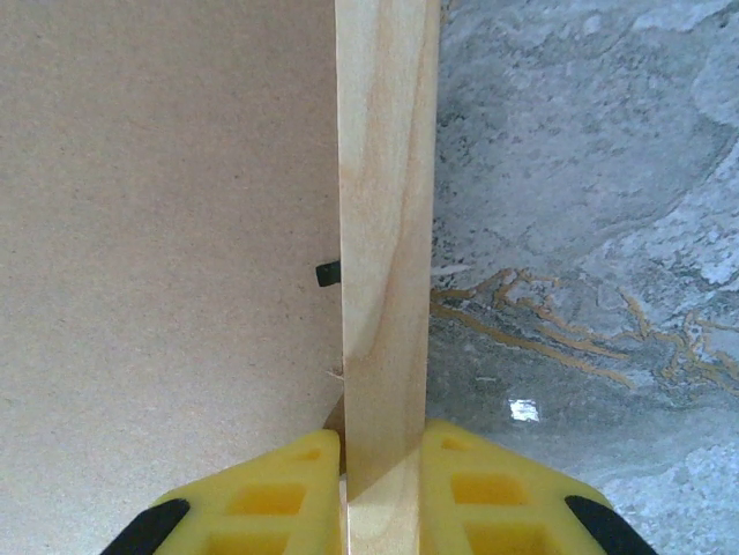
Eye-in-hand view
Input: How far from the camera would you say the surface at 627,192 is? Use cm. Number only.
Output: 8.2
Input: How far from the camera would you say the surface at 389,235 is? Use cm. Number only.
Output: 7.5
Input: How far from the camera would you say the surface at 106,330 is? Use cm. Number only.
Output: 10.4
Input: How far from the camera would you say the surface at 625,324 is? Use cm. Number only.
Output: 9.0
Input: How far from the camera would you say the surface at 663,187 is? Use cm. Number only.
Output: 8.1
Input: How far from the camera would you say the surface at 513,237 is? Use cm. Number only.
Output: 8.7
